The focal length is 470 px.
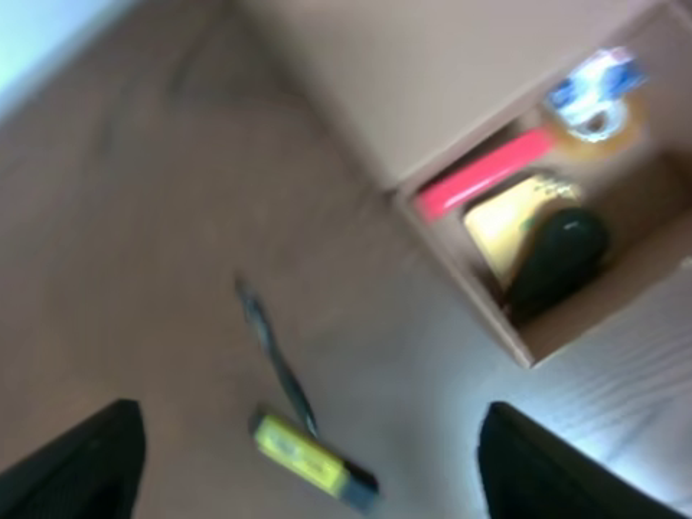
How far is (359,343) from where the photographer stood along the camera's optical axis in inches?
15.47

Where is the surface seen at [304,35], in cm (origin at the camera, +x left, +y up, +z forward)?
(2.6, 14.1, 29.2)

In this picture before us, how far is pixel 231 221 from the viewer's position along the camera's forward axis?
0.40m

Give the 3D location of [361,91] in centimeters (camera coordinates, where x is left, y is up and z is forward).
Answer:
(-0.9, 10.4, 29.0)

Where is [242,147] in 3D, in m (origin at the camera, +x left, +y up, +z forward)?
(0.091, 0.098, 0.403)

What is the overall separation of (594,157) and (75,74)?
456 mm

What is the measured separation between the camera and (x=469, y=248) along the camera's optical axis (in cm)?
38.2

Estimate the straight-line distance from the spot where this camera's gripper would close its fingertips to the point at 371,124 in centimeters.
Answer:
22.9

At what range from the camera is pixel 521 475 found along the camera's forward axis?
0.08 meters

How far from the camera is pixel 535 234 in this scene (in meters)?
0.37

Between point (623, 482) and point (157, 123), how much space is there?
43.1 cm

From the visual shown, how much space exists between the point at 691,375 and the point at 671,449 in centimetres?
5.8

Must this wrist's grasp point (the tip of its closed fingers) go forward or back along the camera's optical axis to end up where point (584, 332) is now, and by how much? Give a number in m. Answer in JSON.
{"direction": "forward", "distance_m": 0.187}

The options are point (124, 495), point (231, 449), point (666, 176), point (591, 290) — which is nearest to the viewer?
point (124, 495)

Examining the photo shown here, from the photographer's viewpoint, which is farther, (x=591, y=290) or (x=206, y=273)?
(x=206, y=273)

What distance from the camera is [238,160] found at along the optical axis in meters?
0.40

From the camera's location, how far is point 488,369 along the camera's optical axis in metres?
0.38

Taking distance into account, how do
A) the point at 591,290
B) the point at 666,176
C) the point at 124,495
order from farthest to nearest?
the point at 666,176 → the point at 591,290 → the point at 124,495

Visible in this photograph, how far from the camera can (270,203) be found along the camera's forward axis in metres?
0.40

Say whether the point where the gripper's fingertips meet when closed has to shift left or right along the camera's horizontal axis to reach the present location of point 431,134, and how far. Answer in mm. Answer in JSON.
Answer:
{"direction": "right", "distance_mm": 60}

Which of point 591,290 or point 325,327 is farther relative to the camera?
point 325,327

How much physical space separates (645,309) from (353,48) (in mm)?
291

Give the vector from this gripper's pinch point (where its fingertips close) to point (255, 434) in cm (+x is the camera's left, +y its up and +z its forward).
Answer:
(7.0, -11.8, 30.5)

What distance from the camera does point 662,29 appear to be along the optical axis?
0.30m

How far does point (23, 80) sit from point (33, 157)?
74 millimetres

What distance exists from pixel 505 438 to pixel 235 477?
0.38 metres
